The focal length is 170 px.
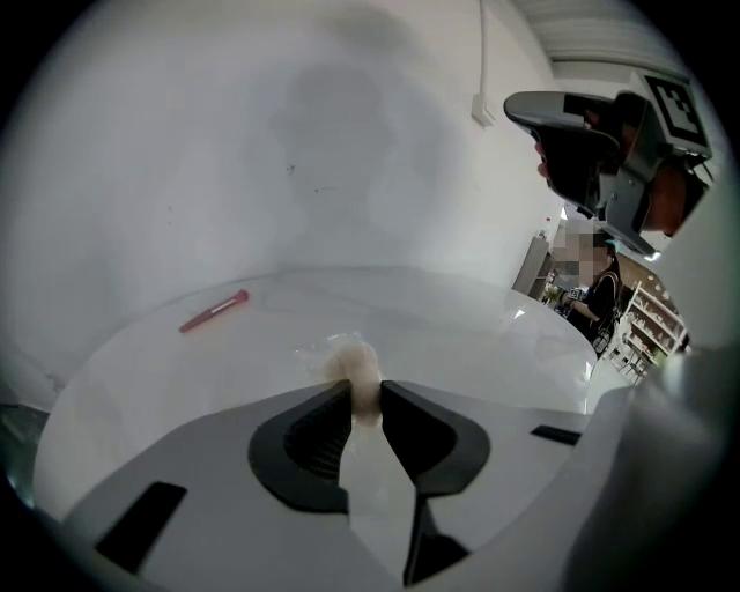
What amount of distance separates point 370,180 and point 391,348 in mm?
364

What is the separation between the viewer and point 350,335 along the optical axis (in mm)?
233

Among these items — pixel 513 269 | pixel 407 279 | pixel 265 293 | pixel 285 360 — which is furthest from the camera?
pixel 513 269

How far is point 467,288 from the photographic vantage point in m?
0.489

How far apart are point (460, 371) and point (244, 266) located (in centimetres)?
43.9

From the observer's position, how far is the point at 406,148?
1.150ft

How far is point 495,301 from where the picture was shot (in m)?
0.444

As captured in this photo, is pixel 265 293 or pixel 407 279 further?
pixel 407 279

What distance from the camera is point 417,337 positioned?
0.253 meters

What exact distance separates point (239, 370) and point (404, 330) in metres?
0.222

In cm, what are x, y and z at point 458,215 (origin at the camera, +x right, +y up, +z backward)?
(31.0, 27.6, -53.5)

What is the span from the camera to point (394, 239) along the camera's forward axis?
474 mm

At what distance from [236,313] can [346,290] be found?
0.643 feet

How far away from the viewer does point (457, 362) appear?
0.216 meters

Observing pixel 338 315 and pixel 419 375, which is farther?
pixel 338 315

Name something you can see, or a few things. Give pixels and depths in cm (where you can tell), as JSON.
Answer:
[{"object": "pencil", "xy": [215, 310], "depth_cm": 20.8}, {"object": "person", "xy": [601, 298]}]

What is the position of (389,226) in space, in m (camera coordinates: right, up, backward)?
(0.054, 0.184, -0.444)

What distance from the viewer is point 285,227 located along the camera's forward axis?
0.333m
